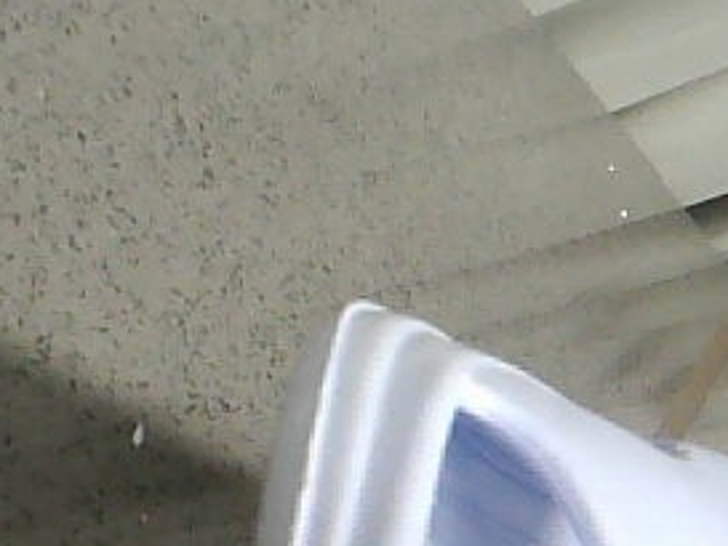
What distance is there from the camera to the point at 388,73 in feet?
1.572

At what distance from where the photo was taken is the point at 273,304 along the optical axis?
355 mm

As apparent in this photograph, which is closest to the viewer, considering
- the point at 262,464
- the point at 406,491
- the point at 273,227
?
the point at 406,491

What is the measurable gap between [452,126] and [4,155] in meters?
0.285

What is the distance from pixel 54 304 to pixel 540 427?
5.89 inches

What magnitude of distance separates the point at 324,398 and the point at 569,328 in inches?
19.69

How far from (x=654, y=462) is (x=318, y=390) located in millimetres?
58

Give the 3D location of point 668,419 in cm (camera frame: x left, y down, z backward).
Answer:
(-16.9, 8.2, -73.7)

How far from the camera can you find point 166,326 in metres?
0.306

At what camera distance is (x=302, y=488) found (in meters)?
0.108

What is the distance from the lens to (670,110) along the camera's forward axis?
0.821m

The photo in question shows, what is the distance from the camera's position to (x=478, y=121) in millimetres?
562

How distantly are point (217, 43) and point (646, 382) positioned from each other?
1.374 feet

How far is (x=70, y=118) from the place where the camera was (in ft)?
0.958

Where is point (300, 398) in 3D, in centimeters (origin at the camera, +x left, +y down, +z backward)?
(0.6, 1.2, -12.2)

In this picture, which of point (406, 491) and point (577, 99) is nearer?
point (406, 491)

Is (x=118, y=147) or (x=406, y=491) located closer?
(x=406, y=491)

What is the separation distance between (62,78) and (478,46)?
0.324m

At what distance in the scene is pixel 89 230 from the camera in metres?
0.287

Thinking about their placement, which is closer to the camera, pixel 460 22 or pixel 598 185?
pixel 460 22

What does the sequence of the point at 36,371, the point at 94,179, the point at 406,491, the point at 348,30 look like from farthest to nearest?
the point at 348,30 > the point at 94,179 > the point at 36,371 > the point at 406,491

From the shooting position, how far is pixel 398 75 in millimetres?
490

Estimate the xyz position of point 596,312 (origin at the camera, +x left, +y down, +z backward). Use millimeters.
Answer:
(-115, 20, -656)
